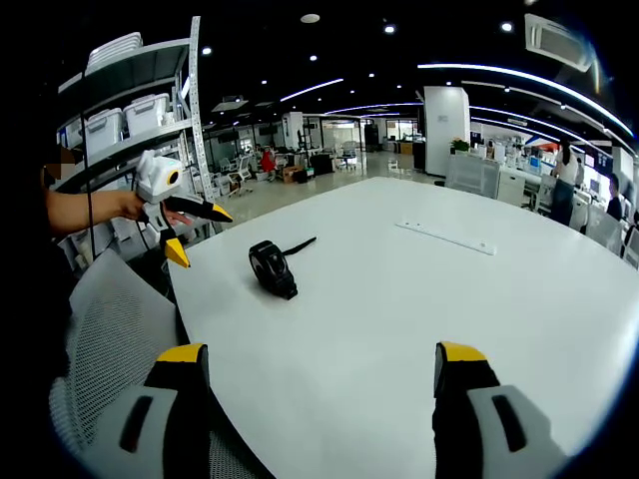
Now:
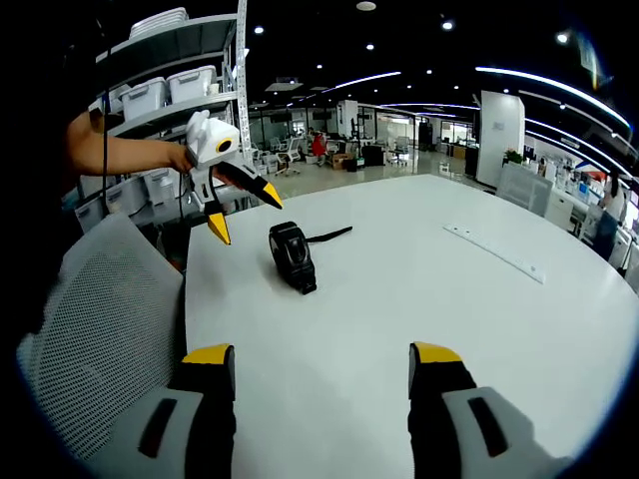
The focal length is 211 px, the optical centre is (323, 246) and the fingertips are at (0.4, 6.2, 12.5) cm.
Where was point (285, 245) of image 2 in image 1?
[266, 261]
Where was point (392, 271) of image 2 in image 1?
[358, 270]
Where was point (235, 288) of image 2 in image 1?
[227, 306]
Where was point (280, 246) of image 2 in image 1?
[262, 263]
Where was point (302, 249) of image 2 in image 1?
[281, 262]
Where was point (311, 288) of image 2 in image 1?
[293, 293]
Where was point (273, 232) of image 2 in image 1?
[253, 251]
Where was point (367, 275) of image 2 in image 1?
[338, 277]
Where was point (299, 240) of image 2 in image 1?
[277, 255]
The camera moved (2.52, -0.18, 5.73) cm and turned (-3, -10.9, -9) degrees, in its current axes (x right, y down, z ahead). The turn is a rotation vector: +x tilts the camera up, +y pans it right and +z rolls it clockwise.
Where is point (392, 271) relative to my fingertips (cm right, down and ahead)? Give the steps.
Match in image 1: (358, 270)
Lens distortion: small
Corrected for the turn = (358, 270) rotated by (3, 10.9, 9) degrees = (397, 268)
Parallax in x = 397 - 392 = 5 px, too small to triangulate
Depth ≈ 33.8 cm
Right of the camera ≈ 11.6 cm
Down from the camera ≈ 4.2 cm
Offset = (right, down, depth) - fingertips = (11.6, 4.2, 33.8) - (0.4, 6.2, 12.5) = (11.2, -2.0, 21.3) cm
If I closed now, would that point be between the fingertips? no
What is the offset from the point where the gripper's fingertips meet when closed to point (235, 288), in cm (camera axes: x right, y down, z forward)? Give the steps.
Match in image 1: (227, 306)
Lens distortion: too large to triangulate
Depth ≈ 32.2 cm
Right of the camera ≈ -14.6 cm
Down from the camera ≈ 6.9 cm
Offset = (right, down, depth) - fingertips = (-14.6, 6.9, 32.2) - (0.4, 6.2, 12.5) = (-15.0, 0.7, 19.7) cm
If I closed now, would that point be between the fingertips? no
